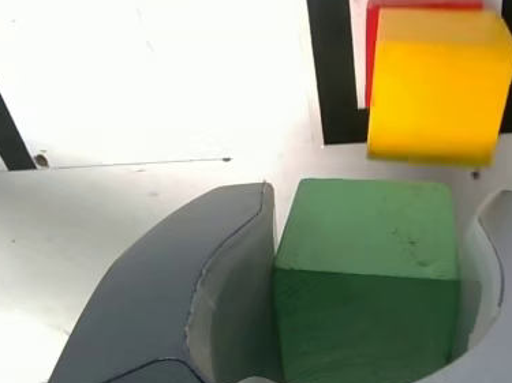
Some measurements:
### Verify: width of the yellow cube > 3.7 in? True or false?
false

